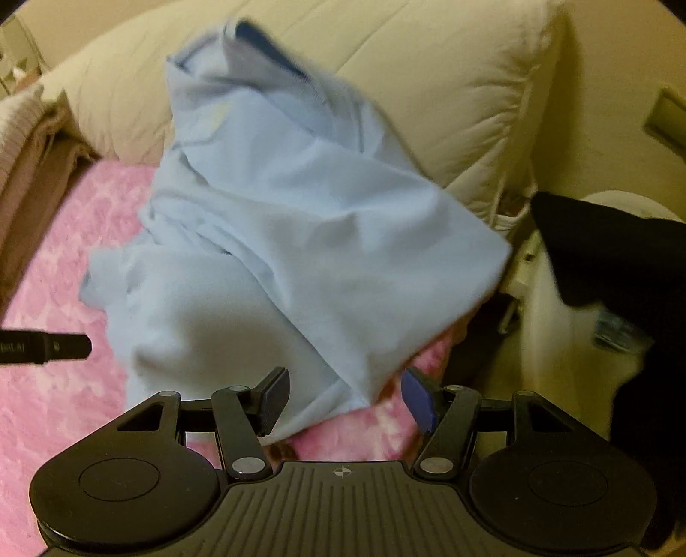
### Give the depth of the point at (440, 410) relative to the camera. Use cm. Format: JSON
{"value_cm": 9.0}

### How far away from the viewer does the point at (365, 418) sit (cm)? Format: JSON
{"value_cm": 24.3}

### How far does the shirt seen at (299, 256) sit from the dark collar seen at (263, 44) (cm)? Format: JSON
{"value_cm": 17.5}

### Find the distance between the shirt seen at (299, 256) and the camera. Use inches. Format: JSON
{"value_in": 8.9}

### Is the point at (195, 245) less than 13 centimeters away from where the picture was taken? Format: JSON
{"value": false}

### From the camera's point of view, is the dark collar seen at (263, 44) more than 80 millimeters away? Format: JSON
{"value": true}

